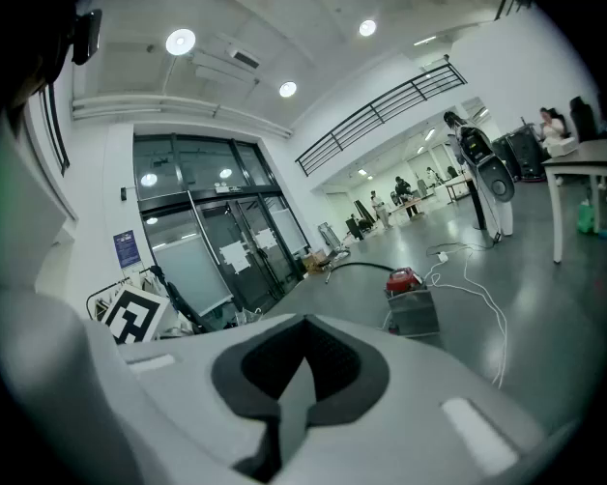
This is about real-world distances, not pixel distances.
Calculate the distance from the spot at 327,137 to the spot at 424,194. around 670.6 cm
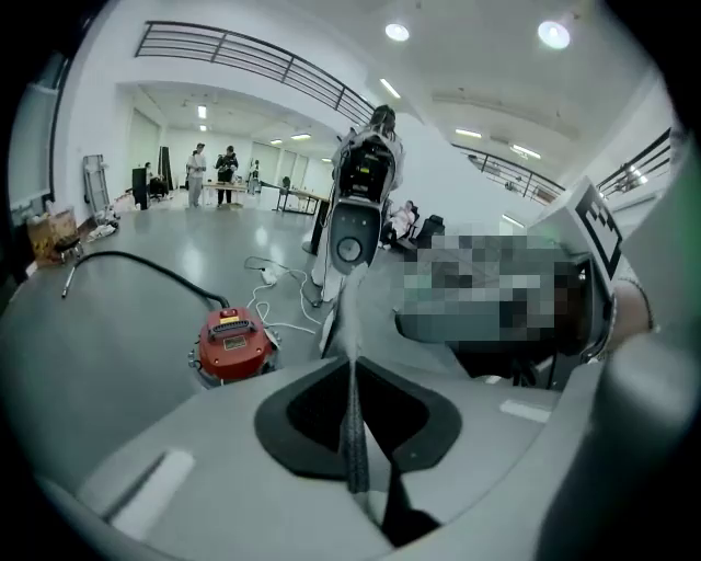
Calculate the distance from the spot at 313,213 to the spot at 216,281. around 418.7 cm
